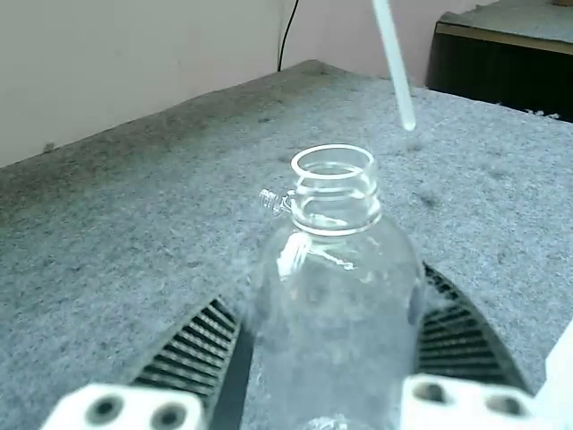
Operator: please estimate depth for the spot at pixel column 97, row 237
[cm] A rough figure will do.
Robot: approximately 33 centimeters
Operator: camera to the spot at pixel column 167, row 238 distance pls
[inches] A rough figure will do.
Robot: approximately 13 inches
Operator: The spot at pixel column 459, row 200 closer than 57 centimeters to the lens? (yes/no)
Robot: yes
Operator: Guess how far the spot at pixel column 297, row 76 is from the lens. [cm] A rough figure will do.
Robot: approximately 68 centimeters
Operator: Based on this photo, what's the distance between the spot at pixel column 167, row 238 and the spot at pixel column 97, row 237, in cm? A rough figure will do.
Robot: approximately 6 centimeters
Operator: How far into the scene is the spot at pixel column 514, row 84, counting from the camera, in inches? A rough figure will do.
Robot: approximately 45 inches
